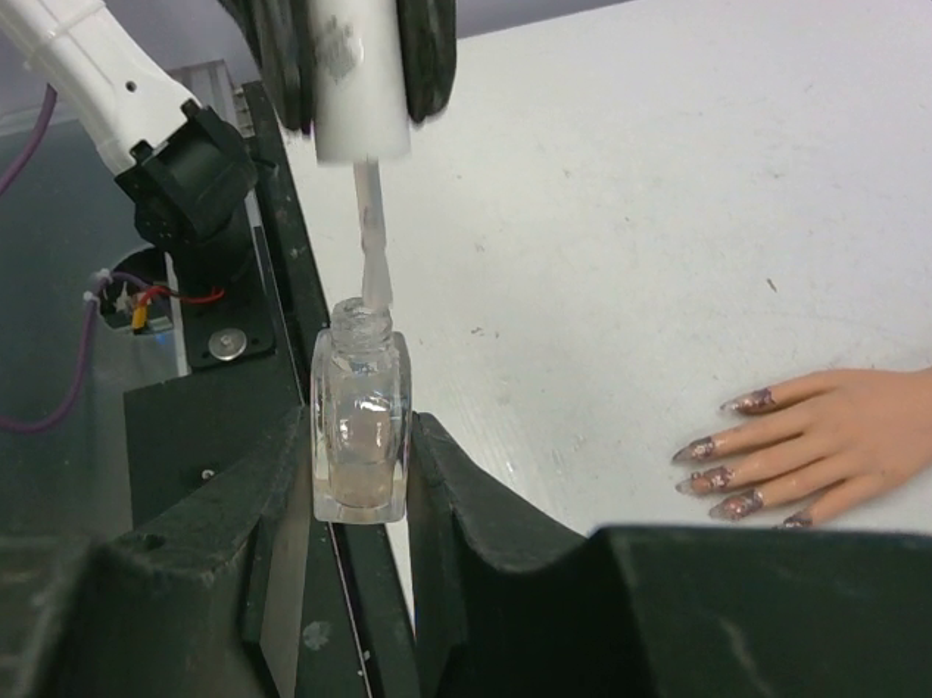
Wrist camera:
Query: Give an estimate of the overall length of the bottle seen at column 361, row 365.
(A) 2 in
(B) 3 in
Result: (A)
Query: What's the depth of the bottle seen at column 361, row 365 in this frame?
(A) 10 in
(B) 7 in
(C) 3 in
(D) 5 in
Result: (D)
